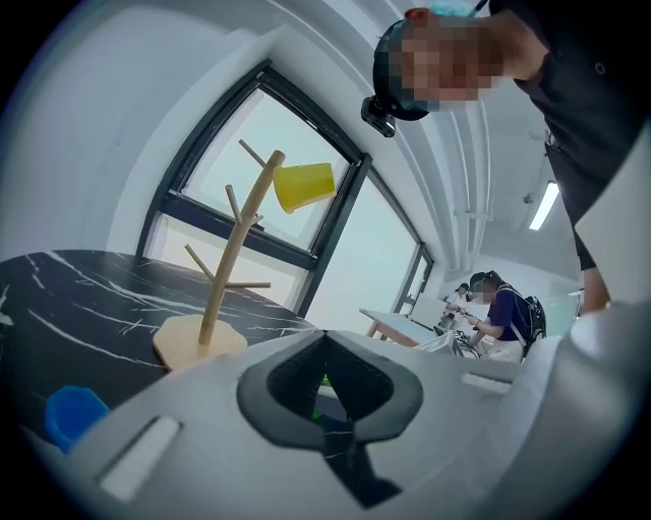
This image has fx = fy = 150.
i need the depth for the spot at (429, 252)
2.42 m
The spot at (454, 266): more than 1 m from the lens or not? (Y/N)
Y
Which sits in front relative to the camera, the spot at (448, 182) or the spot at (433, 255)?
The spot at (448, 182)
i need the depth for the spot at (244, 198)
0.72 m
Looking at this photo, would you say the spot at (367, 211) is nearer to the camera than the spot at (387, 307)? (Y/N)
Y
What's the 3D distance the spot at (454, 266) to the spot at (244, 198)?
4.16 m
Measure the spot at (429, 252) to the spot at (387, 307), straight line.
1.35 m
